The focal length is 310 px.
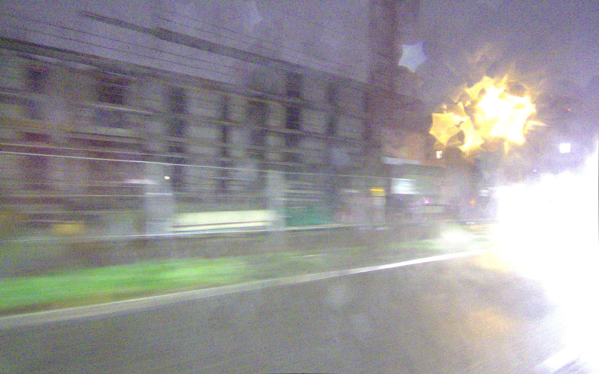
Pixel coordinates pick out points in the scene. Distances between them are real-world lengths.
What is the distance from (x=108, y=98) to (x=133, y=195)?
6.08m

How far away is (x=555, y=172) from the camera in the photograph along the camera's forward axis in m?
50.5

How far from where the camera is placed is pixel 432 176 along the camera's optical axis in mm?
17010

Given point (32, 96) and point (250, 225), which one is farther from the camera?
point (32, 96)

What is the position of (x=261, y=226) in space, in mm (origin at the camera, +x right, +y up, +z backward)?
(-1269, -1117, -9663)

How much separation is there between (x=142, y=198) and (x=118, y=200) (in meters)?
2.39

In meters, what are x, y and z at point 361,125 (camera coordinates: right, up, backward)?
(4.74, 4.89, -24.39)

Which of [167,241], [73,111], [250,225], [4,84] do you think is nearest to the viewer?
[167,241]

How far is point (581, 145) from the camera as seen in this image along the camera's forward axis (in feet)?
167

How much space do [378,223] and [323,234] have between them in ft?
10.2

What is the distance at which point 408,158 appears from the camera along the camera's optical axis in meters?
18.3

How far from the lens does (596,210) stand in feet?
108

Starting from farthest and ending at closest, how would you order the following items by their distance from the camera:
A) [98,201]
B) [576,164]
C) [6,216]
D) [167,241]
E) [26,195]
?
[576,164], [98,201], [26,195], [6,216], [167,241]

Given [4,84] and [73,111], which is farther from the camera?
[73,111]

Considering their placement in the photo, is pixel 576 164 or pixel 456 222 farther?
pixel 576 164

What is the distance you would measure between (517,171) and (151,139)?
32.6 metres

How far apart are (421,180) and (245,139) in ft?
34.7

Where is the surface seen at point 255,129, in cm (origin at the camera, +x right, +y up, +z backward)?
(-348, 429, -2288)

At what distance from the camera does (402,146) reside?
1810 cm

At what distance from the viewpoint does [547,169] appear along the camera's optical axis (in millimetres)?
51207

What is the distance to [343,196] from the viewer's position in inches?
733

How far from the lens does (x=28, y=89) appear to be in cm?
1291

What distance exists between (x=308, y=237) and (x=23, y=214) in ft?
43.5
